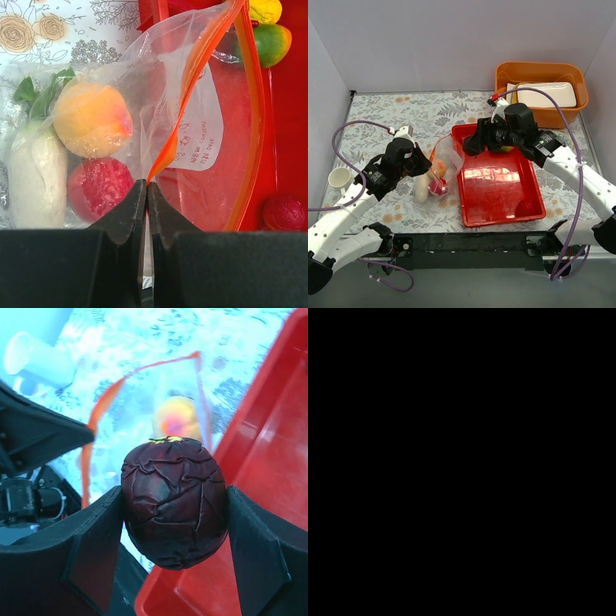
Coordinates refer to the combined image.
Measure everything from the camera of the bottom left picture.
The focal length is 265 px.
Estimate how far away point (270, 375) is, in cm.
30.7
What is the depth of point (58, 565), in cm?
6.7
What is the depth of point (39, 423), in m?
0.242
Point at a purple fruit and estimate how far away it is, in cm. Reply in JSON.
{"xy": [173, 502], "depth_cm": 12.2}
